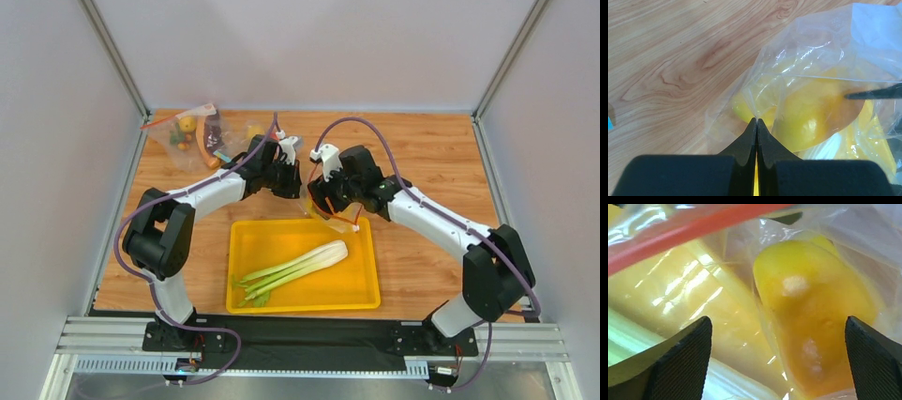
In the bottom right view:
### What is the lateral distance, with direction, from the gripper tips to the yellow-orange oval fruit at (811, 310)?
The off-center distance of the yellow-orange oval fruit at (811, 310) from the gripper centerline is 1.7 cm right.

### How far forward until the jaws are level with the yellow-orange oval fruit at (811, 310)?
Only counting the approach direction, the yellow-orange oval fruit at (811, 310) is forward of the fingertip plane by 1.1 cm.

